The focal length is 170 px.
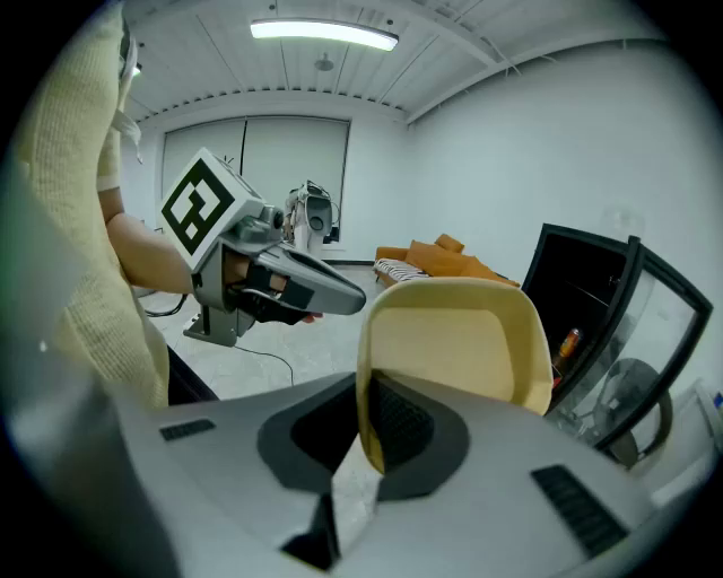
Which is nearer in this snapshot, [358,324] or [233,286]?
[233,286]

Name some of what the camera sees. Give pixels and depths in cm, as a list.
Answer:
- container [453,339]: 12.9 cm

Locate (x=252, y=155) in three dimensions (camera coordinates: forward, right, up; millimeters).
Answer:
(2120, -1954, 2322)

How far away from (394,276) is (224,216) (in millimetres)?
1782

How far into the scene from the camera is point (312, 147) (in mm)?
2287

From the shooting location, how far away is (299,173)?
95.86 inches

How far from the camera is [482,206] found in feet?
4.463

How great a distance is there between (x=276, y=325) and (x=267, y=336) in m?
0.158

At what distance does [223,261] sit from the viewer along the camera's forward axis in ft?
0.306

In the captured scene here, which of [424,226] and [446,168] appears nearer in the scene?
[446,168]

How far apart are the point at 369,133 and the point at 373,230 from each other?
1698 mm

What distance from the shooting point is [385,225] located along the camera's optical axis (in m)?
2.902

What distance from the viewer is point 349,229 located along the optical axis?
9.470 feet

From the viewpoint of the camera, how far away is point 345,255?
305.8 centimetres

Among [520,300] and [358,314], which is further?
[358,314]

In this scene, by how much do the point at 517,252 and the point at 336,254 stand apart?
8.706ft

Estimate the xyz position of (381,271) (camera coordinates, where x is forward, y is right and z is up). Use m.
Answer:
(2.123, 0.184, 0.242)

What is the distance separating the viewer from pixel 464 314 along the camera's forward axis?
0.440 ft
